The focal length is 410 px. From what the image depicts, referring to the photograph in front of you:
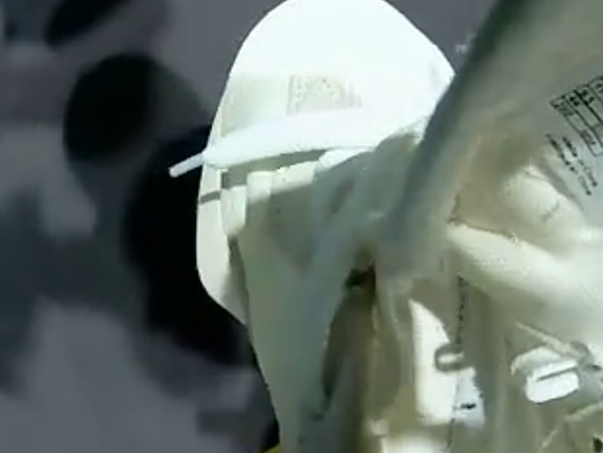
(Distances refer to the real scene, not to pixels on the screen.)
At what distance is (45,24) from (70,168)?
12.3cm

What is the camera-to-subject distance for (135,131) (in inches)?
8.80

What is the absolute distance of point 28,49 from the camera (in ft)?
0.744

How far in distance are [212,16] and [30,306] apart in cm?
21.0

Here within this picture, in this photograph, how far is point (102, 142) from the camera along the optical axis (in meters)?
0.222

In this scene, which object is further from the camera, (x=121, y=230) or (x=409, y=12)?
(x=409, y=12)

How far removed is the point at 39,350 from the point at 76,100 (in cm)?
15.6

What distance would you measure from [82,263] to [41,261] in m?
0.031

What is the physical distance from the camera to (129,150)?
0.222 meters

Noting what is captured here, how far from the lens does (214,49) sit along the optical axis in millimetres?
230

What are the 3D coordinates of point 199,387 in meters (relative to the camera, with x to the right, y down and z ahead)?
(-0.058, 0.088, 0.211)

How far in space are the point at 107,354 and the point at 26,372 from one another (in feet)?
0.216

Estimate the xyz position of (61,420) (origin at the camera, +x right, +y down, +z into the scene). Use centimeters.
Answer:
(-15.4, 11.4, 20.5)

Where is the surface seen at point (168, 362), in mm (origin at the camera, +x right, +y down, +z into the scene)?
(-75, 73, 212)

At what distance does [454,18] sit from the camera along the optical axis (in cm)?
24.0

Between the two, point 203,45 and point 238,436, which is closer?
point 238,436

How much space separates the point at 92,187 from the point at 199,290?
0.090 metres

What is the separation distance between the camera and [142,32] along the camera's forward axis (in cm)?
23.0

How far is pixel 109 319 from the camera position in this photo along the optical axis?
0.698 feet

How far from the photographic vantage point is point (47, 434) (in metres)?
0.203

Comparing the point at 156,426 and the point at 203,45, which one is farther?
the point at 203,45
